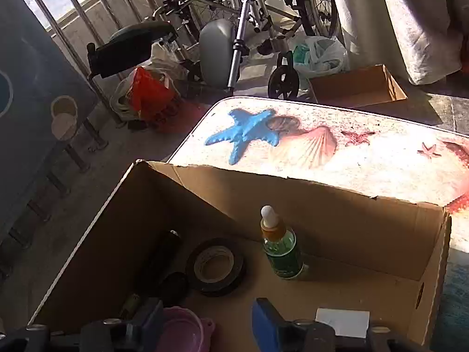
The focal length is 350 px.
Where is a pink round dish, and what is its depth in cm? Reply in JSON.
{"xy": [182, 345], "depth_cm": 34.9}
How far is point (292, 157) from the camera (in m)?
0.466
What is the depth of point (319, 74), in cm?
115.7
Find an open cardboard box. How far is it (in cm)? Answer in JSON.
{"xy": [363, 224], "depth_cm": 27.7}
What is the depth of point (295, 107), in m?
0.526
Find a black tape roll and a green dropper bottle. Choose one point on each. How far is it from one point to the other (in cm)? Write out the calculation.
Black tape roll: pixel (216, 266), depth ≈ 39.6 cm
Green dropper bottle: pixel (280, 249), depth ≈ 32.0 cm
Difference across the image ≈ 6.2 cm
Depth difference = 39.6 − 32.0 = 7.6 cm
Total distance = √(difference across the image² + depth difference²) = √(6.2² + 7.6²) = 9.8 cm
